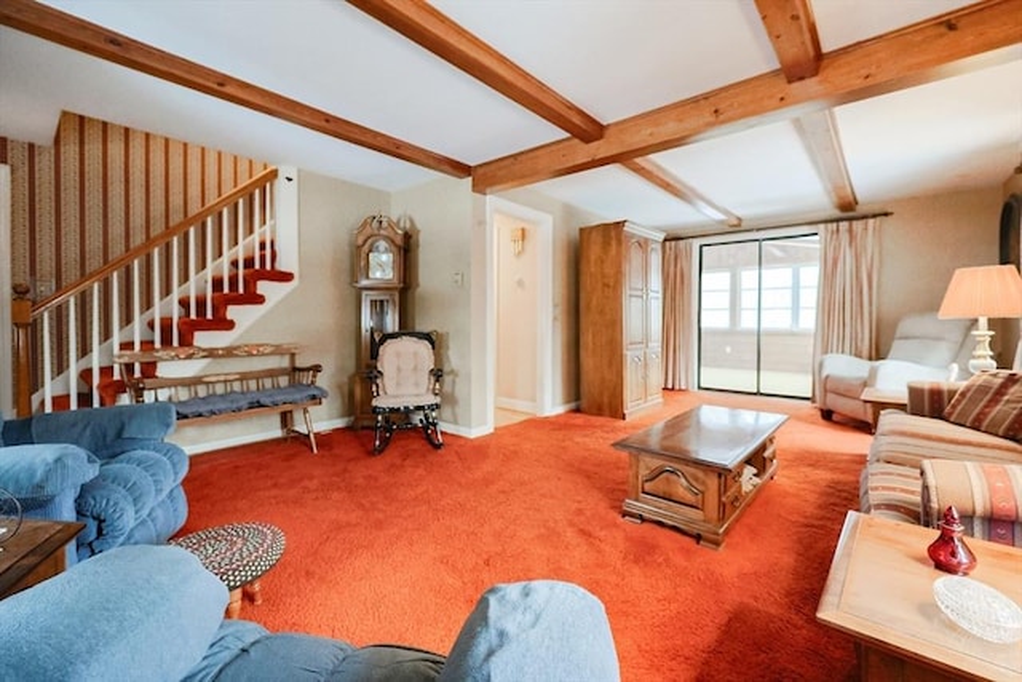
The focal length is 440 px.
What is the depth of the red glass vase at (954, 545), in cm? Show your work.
Endpoints: (943, 511), (968, 574)
Actual size ≈ 15.9 cm
Apparent size = sqrt((968 - 943)^2 + (574 - 511)^2) = 68 px
Depth = focal length * actual size / apparent size = 440 * 15.9 / 68 = 102.9 cm
